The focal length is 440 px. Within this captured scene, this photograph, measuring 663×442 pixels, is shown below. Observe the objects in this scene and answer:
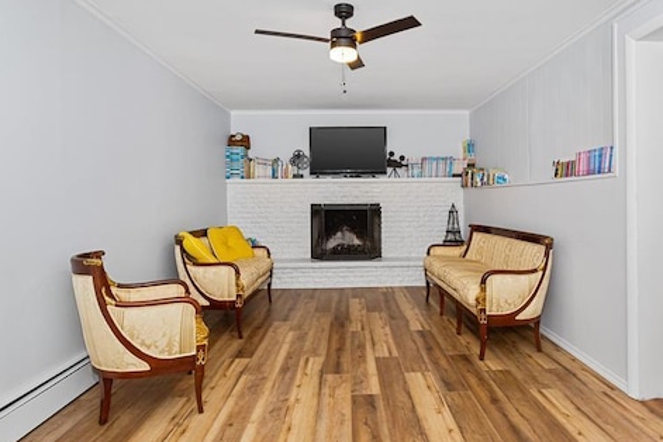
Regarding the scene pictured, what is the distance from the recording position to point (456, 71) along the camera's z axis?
441 cm

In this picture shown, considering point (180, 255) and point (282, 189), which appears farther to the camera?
point (282, 189)

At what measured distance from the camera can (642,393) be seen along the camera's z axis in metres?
2.70

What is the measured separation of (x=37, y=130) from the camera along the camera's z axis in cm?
259

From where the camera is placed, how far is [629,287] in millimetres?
2740

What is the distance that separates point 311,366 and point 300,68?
2770 millimetres

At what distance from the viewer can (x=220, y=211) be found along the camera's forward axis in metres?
6.22

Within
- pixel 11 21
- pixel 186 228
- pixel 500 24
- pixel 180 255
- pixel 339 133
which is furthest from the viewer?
pixel 339 133

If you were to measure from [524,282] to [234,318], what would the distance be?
2985mm

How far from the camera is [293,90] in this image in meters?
5.30

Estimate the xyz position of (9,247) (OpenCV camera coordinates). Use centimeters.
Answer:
(-165, 13, 240)

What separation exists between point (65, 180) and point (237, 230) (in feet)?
9.58

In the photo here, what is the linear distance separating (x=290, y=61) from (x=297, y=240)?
3.11 meters

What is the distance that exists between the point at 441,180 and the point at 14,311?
5365mm

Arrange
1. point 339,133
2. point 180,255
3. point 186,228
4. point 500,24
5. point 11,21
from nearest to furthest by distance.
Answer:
1. point 11,21
2. point 500,24
3. point 180,255
4. point 186,228
5. point 339,133

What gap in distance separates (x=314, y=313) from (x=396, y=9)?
3.25 m

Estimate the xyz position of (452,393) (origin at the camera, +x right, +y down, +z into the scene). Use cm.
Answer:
(78, 110, 285)

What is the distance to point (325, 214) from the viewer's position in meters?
6.52

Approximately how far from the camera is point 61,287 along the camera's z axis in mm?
2831

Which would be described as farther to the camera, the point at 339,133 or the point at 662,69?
the point at 339,133

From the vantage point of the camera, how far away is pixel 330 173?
6575 mm

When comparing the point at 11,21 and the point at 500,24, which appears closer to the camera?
the point at 11,21

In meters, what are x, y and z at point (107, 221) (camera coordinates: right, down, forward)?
(-1.61, 0.00, 3.31)
